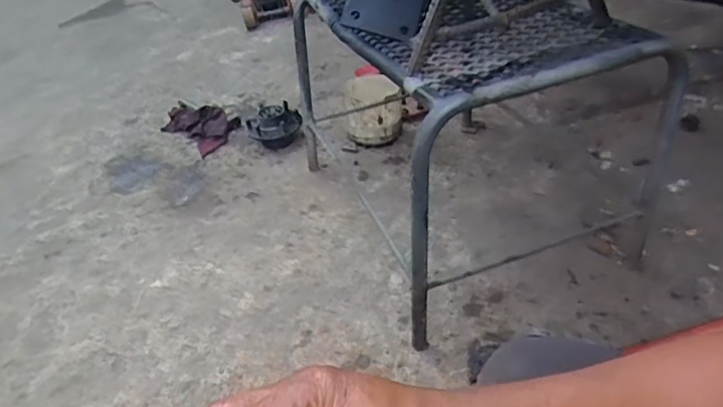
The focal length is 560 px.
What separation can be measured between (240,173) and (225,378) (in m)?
0.620

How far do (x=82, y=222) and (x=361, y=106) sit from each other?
73.0 cm

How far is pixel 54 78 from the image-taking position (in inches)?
78.39

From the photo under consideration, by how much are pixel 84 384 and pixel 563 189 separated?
1.024m

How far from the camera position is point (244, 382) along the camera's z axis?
0.951 meters

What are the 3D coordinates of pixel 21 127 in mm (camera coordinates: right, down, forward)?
(-1063, -240, 1741)

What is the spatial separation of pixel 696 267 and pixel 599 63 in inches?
20.30

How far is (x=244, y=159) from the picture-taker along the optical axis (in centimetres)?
148.9

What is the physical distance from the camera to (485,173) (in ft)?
4.337

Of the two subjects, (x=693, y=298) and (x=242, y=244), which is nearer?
(x=693, y=298)

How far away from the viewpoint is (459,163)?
4.490 feet

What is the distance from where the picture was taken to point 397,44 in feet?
2.971

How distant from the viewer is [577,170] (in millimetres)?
1280

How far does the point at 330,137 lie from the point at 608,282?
2.640 feet

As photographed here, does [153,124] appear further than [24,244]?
Yes

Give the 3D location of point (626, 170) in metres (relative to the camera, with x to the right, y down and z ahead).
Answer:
(0.593, -0.075, 1.251)

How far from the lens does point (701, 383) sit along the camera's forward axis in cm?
31.9

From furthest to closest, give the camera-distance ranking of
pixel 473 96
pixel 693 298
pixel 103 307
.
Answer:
pixel 103 307
pixel 693 298
pixel 473 96

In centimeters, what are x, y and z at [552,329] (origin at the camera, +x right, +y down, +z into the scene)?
(33.3, 21.8, 98.6)

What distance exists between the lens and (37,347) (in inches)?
41.76

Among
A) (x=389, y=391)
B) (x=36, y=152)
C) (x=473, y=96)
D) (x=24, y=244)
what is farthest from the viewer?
(x=36, y=152)

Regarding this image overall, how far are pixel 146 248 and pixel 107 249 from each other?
0.094 metres
